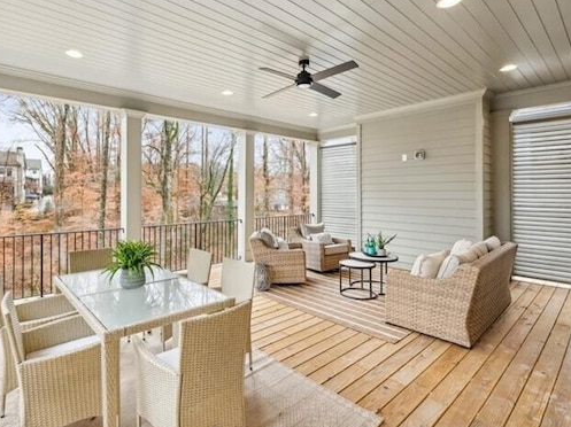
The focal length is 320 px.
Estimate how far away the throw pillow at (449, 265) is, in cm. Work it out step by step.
Endpoints: (456, 255), (438, 279)
Real size ~ 29.6 cm
Apparent size = sqrt((456 - 438)**2 + (279 - 255)**2) = 30 px
Distance = focal length * real size / apparent size = 320 * 29.6 / 30 = 315.7 cm
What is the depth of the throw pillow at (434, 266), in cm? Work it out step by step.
Endpoints: (442, 251), (427, 278)
Real size ~ 32.6 cm
Apparent size = sqrt((442 - 427)**2 + (278 - 251)**2) = 31 px
Distance = focal length * real size / apparent size = 320 * 32.6 / 31 = 336.5 cm
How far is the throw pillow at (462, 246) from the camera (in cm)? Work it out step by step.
Endpoints: (450, 249), (472, 243)
Real size ~ 28.4 cm
Apparent size = sqrt((472 - 450)**2 + (249 - 243)**2) = 23 px
Distance = focal length * real size / apparent size = 320 * 28.4 / 23 = 395.1 cm
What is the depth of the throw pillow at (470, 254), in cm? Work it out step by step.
Endpoints: (458, 261), (486, 245)
Real size ~ 33.1 cm
Apparent size = sqrt((486 - 458)**2 + (261 - 245)**2) = 32 px
Distance = focal length * real size / apparent size = 320 * 33.1 / 32 = 331.0 cm
